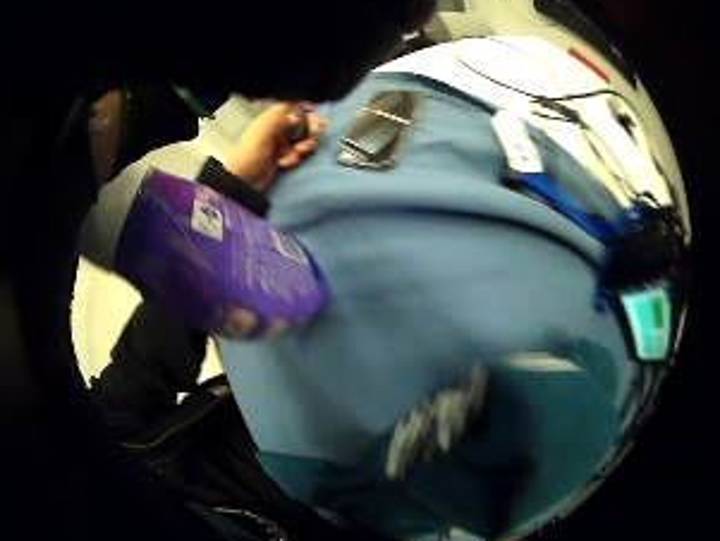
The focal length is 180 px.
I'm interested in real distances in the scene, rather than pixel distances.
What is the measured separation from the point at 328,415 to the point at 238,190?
229 mm

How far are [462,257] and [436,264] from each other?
2.1 centimetres

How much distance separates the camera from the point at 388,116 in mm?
176

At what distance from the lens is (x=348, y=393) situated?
0.410ft

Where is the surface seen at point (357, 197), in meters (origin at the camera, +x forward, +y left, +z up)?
(0.146, 0.002, 0.062)

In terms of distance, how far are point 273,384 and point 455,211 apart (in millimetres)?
225

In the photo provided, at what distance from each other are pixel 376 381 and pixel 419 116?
28.0cm

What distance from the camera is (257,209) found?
185 mm

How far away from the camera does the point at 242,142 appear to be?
0.160 metres

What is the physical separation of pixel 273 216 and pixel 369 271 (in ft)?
0.439

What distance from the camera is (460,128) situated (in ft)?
0.464

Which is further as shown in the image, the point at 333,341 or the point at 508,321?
the point at 333,341

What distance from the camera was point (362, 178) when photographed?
5.95 inches

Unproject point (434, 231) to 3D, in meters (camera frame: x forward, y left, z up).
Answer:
(0.127, -0.056, 0.029)

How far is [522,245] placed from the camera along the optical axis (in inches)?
3.98

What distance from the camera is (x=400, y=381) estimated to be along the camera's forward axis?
4.46 inches

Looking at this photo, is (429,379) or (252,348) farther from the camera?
(252,348)

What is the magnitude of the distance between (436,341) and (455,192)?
10.9cm

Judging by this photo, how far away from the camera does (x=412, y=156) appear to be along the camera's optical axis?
0.154 metres

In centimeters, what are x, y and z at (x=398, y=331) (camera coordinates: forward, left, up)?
(12.3, -2.7, -4.3)

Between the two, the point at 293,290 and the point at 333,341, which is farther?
the point at 333,341
